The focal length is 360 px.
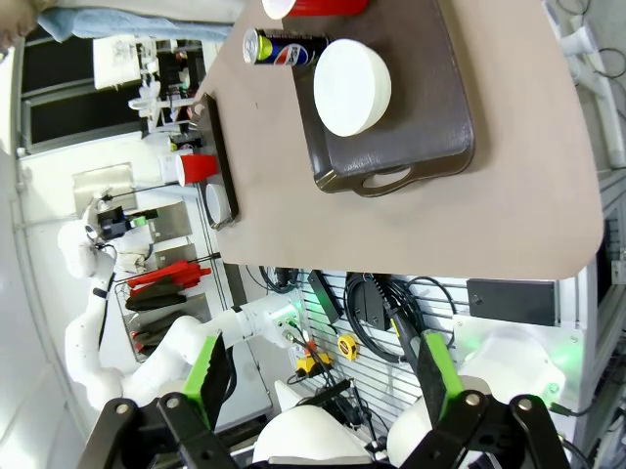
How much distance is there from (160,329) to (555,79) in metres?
4.54

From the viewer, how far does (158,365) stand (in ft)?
2.98

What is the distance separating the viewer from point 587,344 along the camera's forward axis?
1.213 ft

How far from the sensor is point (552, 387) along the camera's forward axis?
0.40 meters

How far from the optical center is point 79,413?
330.6 cm

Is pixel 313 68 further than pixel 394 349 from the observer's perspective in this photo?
No

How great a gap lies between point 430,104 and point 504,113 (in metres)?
0.09

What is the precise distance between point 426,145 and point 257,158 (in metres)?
0.47

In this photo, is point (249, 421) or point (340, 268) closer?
point (340, 268)

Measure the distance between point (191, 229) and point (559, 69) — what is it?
4.57 metres

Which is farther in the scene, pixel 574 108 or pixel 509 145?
pixel 509 145

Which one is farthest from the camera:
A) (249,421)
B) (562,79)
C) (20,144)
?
(249,421)

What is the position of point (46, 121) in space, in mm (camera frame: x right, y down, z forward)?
(-3188, -1419, 3133)

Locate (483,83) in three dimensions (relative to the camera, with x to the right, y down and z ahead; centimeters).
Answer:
(15.8, -15.1, 28.9)

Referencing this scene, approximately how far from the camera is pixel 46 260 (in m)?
3.24

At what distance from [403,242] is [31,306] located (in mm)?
4242

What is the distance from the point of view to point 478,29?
0.27 m

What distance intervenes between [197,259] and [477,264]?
176.50 inches

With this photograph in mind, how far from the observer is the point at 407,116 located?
1.244ft

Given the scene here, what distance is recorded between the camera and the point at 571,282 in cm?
38.2

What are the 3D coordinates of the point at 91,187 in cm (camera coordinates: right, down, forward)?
(-261.7, -63.9, 350.0)

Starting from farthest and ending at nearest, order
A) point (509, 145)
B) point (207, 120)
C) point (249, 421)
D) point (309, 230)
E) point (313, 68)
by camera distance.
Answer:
point (249, 421) > point (207, 120) > point (309, 230) > point (313, 68) > point (509, 145)

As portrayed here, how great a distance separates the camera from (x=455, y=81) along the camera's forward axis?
1.023 feet
